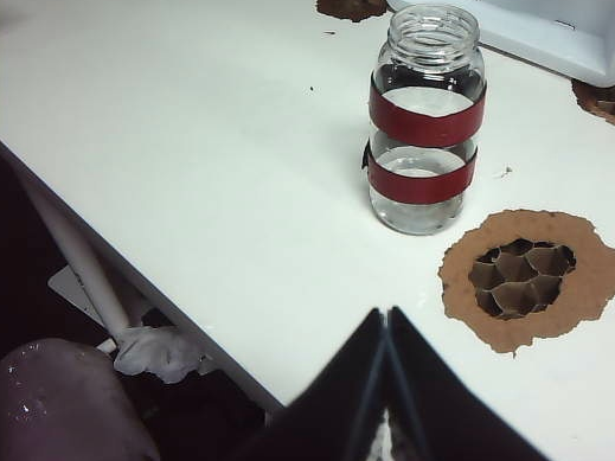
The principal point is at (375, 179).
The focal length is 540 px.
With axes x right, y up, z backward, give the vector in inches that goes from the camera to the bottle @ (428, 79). (1.0, 2.0, -10.6)
